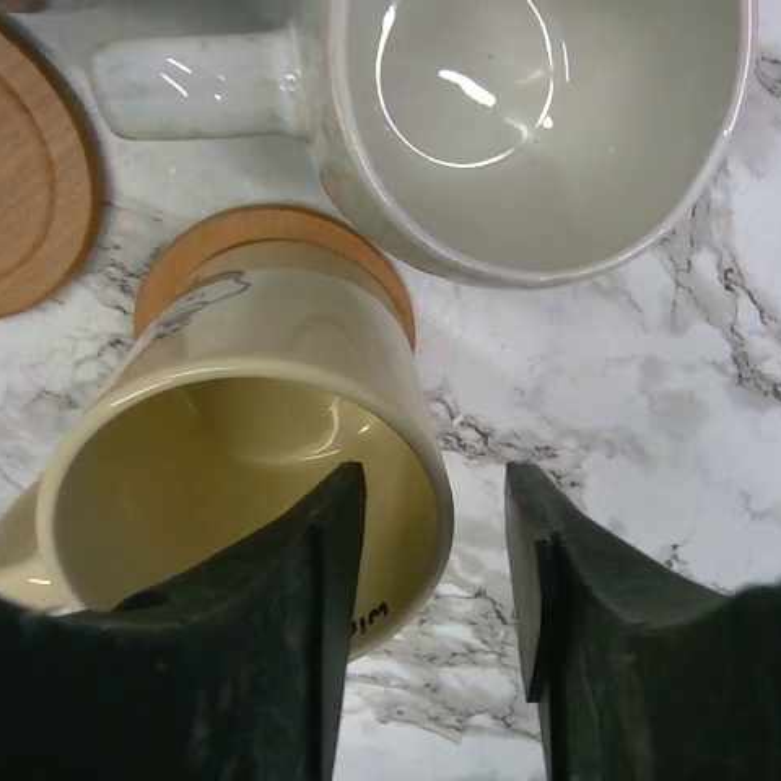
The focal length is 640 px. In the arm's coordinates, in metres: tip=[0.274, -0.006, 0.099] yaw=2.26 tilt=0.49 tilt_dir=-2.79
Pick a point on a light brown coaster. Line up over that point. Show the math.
Light brown coaster: at (23, 183)
Where the gripper would land: (435, 472)
Offset right in the picture ≈ -0.104 m
Offset up in the picture ≈ 0.057 m
Picture right, in the arm's axes = (cos(yaw), sin(yaw)) = (cos(2.26), sin(2.26)) = (-0.636, 0.772)
Picture up, in the arm's axes = (-sin(yaw), cos(yaw)) = (-0.772, -0.636)
Move = offset right × picture right + offset up × picture up = -0.104 × (-0.636, 0.772) + 0.057 × (-0.772, -0.636) = (0.022, -0.117) m
Target = tip + move = (0.274, -0.006) + (0.022, -0.117) = (0.296, -0.123) m
Distance to move = √(0.022² + (-0.117)²) = 0.119 m
Already lined up (within 0.02 m)? 0.119 ≥ 0.02, so no
